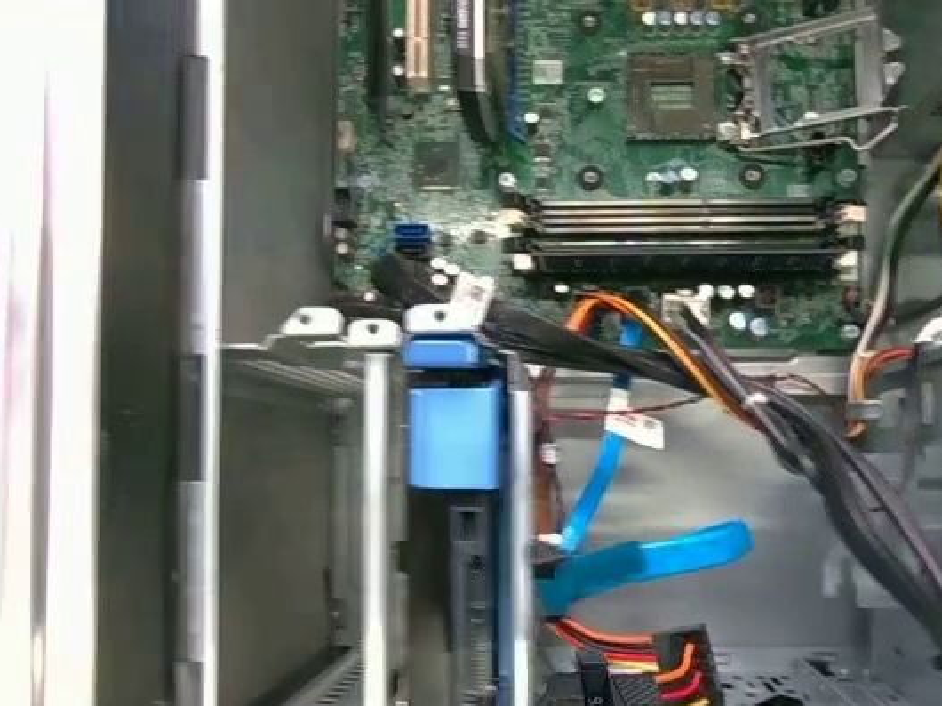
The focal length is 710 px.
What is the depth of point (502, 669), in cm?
19.4
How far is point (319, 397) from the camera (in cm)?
31.8
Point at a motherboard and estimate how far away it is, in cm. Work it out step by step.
Position in the image: (656, 152)
Endpoints: (336, 176), (861, 176)
Size in the image = 861 - 336 = 525 px
Real size ≈ 24.3 cm
Depth = focal length * real size / size in the image = 710 * 24.3 / 525 = 32.9 cm
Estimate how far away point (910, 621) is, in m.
0.287
